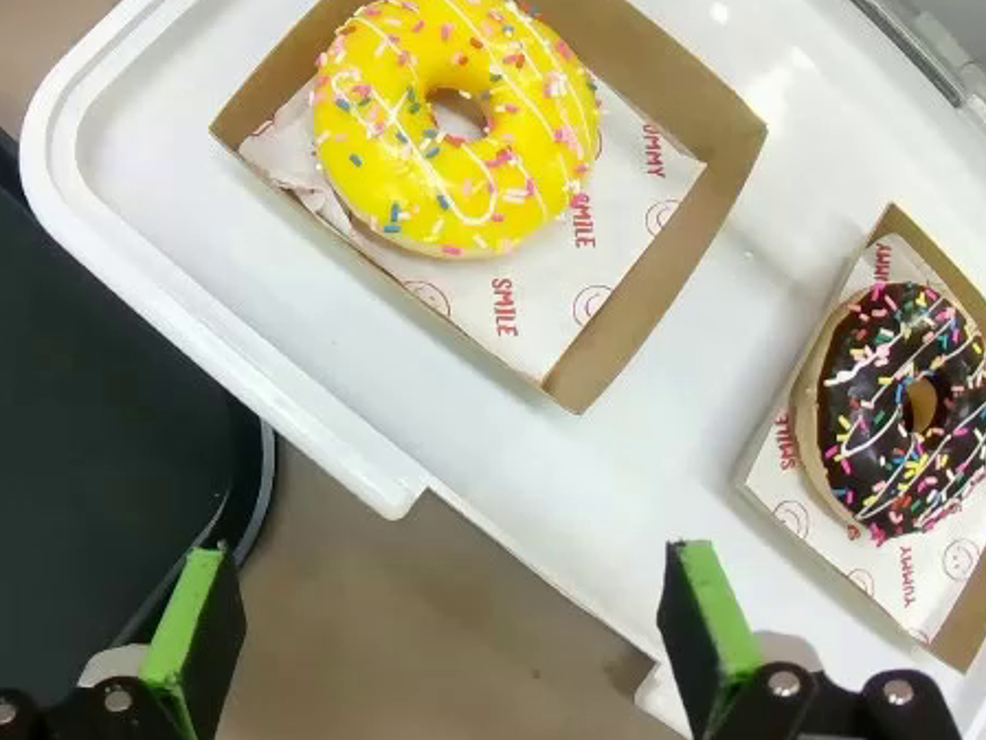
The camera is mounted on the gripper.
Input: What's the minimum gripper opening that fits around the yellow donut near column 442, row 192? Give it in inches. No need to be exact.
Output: 3 in
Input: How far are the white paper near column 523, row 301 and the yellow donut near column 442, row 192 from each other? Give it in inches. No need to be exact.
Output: 2 in
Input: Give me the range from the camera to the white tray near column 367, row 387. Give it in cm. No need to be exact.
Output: 24 cm
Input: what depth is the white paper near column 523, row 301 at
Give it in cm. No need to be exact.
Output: 26 cm
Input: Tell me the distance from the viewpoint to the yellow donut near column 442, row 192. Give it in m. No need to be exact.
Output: 0.23 m
